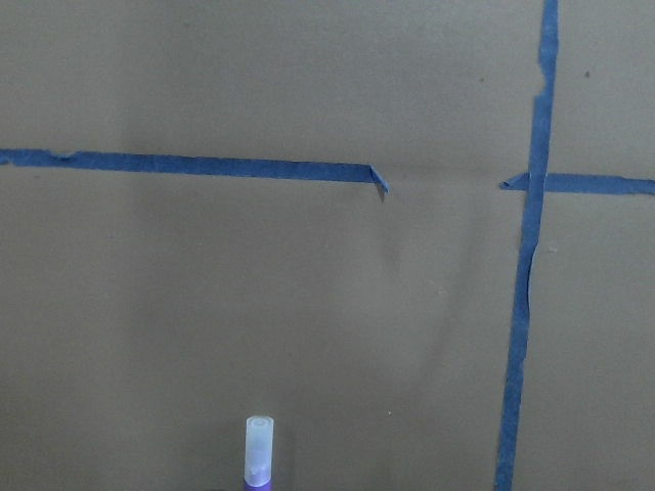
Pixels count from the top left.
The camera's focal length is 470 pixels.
Prompt: How far away from the viewer does the spot at 205,299 sit?
[A] 97 cm
[B] 27 cm
[C] 52 cm
[D] 183 cm
Response: [B] 27 cm

Prompt: What is the distance between the spot at 235,218 and the spot at 629,67, measured point to point?
[A] 23 cm
[B] 9 cm
[C] 6 cm
[D] 14 cm
Response: [A] 23 cm

Prompt: From the camera, how far is the spot at 629,67?
[A] 37 cm
[B] 25 cm
Response: [B] 25 cm

Prompt: Compute the depth of the spot at 235,218 in camera coordinates.
[A] 13 cm
[B] 6 cm
[C] 27 cm
Response: [C] 27 cm

Prompt: Is the separation between the spot at 334,136 and the camera under 18 cm?
[A] No
[B] Yes
Response: [A] No

Prompt: Quick one: depth of the spot at 165,131?
[A] 16 cm
[B] 27 cm
[C] 10 cm
[D] 6 cm
Response: [B] 27 cm

